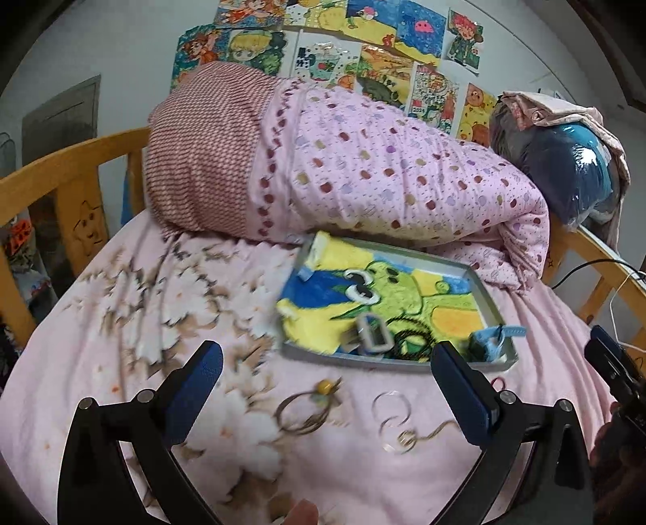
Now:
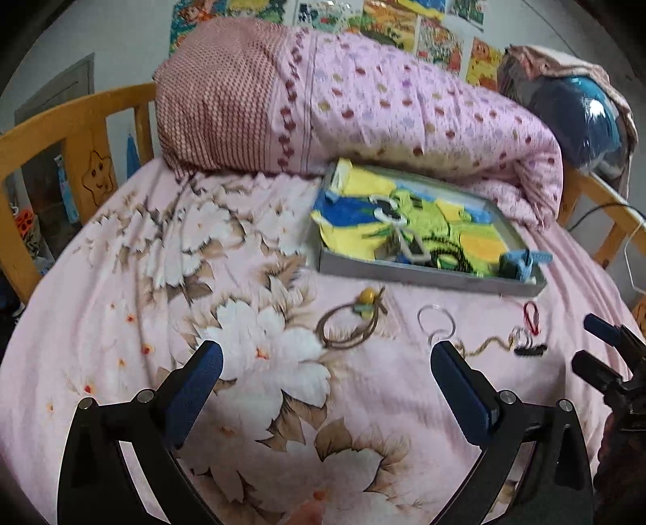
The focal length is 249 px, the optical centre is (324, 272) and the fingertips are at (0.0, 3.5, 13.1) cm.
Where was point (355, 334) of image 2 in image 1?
[308, 422]
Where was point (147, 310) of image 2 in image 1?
[130, 380]
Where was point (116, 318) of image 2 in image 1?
[103, 382]
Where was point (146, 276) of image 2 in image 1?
[128, 346]
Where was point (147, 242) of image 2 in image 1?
[131, 308]
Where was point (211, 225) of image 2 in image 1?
[189, 297]
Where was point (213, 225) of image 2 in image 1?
[191, 298]
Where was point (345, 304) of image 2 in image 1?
[304, 392]
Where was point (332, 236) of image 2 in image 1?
[299, 322]
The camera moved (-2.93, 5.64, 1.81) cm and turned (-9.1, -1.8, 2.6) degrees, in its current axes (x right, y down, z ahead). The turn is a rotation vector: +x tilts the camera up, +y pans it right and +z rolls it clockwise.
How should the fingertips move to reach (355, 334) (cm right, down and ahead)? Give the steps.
Match in image 1: (308, 422)
Lens distortion: too large to triangulate
Depth ≈ 21.5 cm
Right of the camera ≈ 2.8 cm
Down from the camera ≈ 5.5 cm
Offset = (right, down, depth) - fingertips = (2.8, 5.5, 21.5) - (0.0, 3.5, 13.1) = (2.8, 2.0, 8.4) cm
Is that point where the fingertips would close? no
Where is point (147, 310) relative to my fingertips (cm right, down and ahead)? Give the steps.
Match in image 1: (130, 380)
Lens distortion: too large to triangulate
Depth ≈ 18.9 cm
Right of the camera ≈ -16.6 cm
Down from the camera ≈ 3.6 cm
Offset = (right, down, depth) - fingertips = (-16.6, 3.6, 18.9) - (0.0, 3.5, 13.1) = (-16.6, 0.1, 5.8) cm
Is that point where the fingertips would close? no
